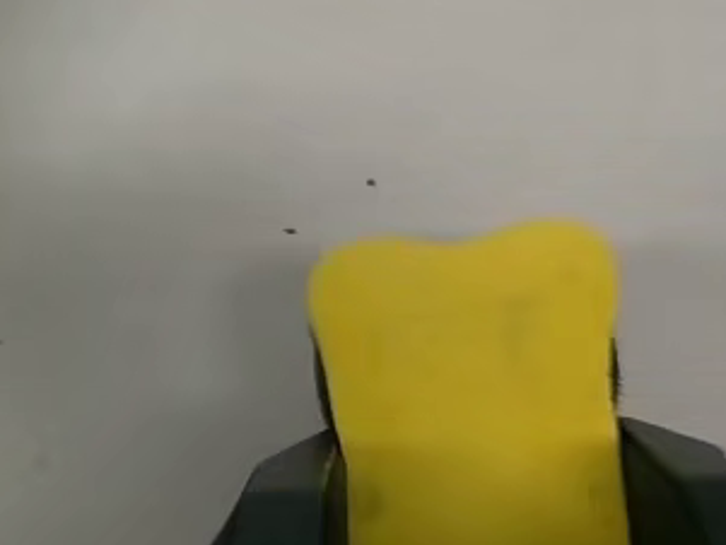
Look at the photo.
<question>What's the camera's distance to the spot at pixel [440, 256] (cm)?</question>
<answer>10.1</answer>
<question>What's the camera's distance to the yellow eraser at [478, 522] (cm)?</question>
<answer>8.7</answer>
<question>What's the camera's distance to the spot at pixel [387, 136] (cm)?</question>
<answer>14.2</answer>
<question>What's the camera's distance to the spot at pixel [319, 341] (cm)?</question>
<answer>9.6</answer>
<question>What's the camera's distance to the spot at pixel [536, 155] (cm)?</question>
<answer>14.1</answer>
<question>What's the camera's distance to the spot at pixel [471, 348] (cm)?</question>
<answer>9.5</answer>
